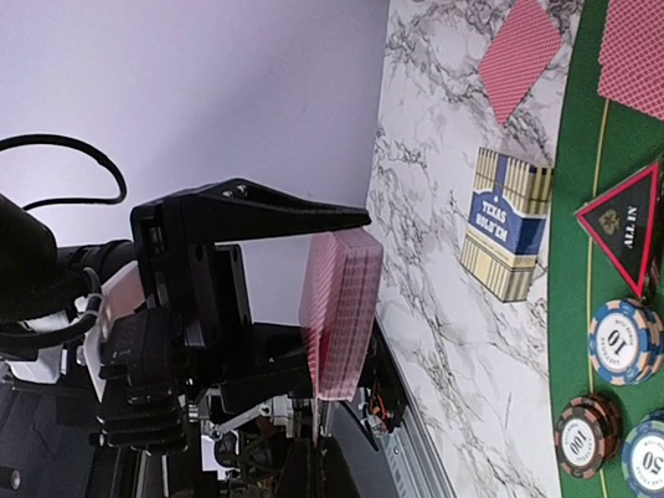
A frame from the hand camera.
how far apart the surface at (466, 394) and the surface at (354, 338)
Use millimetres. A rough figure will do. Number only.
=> 228
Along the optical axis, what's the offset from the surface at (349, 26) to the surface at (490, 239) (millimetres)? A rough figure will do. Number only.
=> -267
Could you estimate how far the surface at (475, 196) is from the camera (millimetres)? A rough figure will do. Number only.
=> 294
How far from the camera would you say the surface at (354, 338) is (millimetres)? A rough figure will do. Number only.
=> 155
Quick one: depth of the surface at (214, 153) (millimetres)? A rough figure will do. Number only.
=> 605
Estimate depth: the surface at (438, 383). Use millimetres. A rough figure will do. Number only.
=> 392
